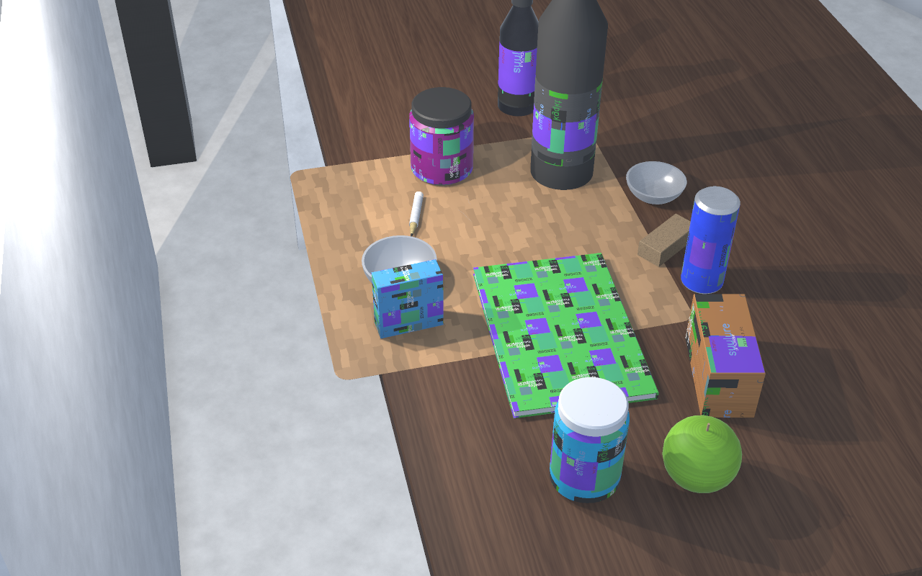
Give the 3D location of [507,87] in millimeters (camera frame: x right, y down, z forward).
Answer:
(68, -293, 1717)

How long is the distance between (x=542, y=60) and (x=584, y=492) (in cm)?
58.1

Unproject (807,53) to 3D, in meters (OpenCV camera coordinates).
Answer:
(0.555, -0.375, 1.878)

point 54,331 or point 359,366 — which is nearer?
point 54,331

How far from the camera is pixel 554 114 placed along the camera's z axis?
1535 millimetres

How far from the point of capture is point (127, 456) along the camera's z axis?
5.207ft

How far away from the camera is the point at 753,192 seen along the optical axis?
1611 mm

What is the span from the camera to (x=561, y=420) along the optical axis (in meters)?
1.168

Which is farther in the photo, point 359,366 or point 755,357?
point 359,366

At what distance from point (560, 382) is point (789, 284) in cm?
35.0

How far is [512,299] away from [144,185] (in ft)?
5.576

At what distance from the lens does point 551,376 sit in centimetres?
133.9

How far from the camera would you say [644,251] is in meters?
1.500

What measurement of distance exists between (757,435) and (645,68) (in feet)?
2.457

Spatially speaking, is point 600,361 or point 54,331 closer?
point 54,331

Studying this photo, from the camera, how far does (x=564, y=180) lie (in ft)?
5.257

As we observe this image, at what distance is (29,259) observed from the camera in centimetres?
109.6
